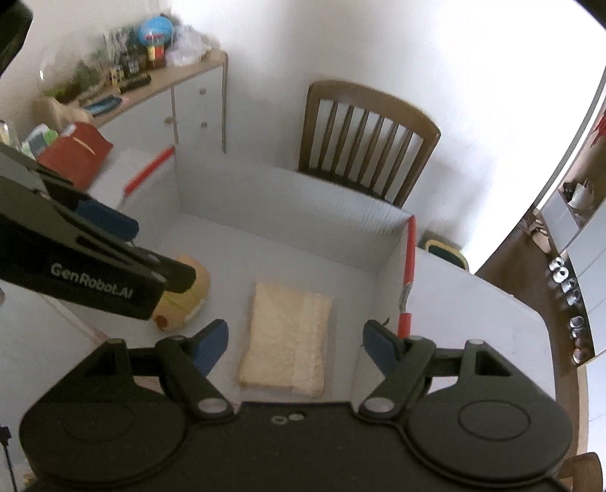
(1) Would you say point column 177, row 392 is behind the white sideboard @ column 189, row 98, depth-wise, from the camera's view?
Solution: nope
(2) Depth reading at point column 166, row 484, in centimetres?
Solution: 3.2cm
(3) Estimate depth: point column 114, row 292. Measure in centimetres.
Solution: 8.2cm
